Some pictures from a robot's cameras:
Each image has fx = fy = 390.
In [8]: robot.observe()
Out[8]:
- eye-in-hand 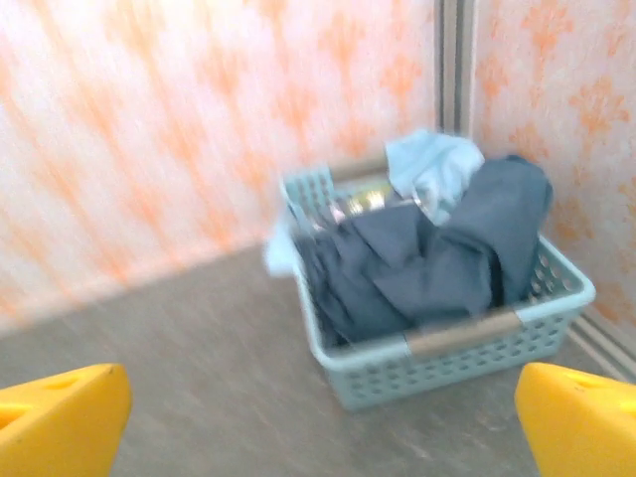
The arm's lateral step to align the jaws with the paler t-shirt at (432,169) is 0.130 m to the right.
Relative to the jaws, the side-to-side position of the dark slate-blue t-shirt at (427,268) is 0.082 m to the right.
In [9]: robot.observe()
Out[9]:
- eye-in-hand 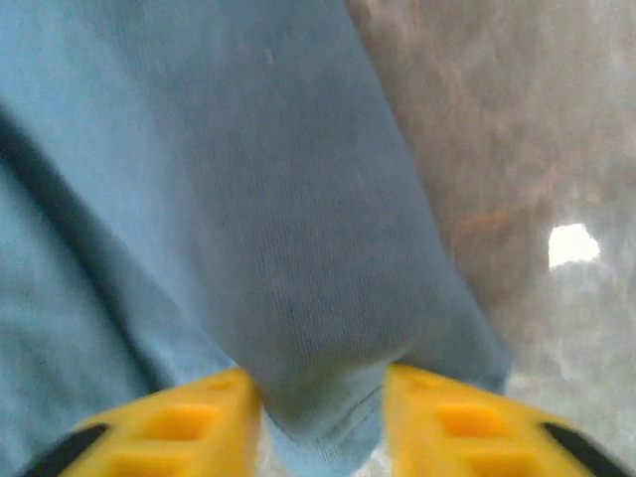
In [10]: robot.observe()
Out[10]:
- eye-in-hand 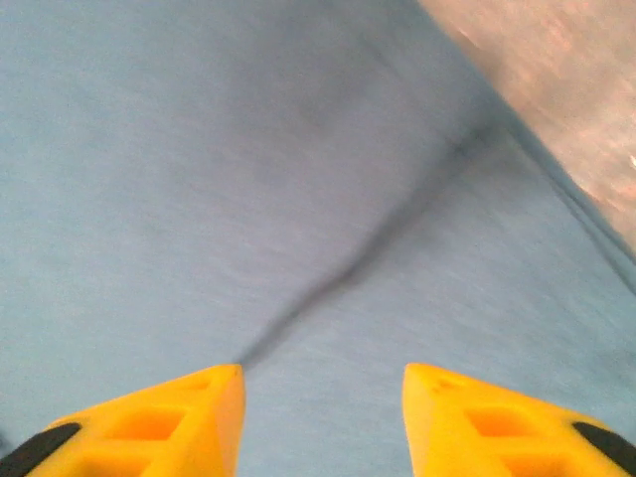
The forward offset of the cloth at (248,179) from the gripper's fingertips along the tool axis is 0.080 m.
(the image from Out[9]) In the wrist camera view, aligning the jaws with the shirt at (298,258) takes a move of 0.005 m to the left and 0.033 m up.
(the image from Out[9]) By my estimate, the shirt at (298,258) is 0.080 m from the camera.
